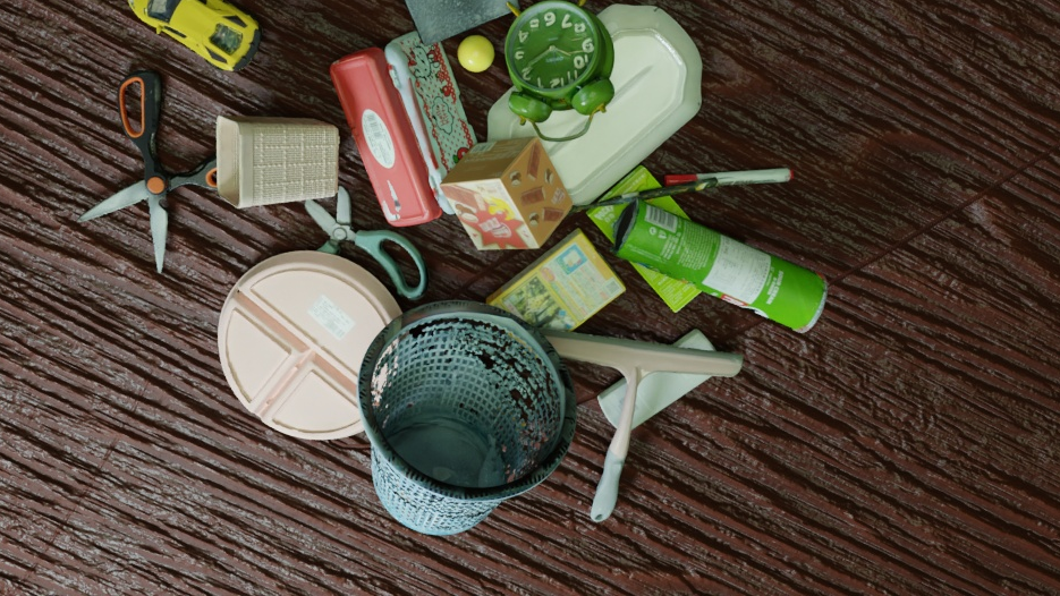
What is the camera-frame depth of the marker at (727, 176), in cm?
118.3
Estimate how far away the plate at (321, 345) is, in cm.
118.3
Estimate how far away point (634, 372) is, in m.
1.186
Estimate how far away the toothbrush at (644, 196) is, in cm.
115.6
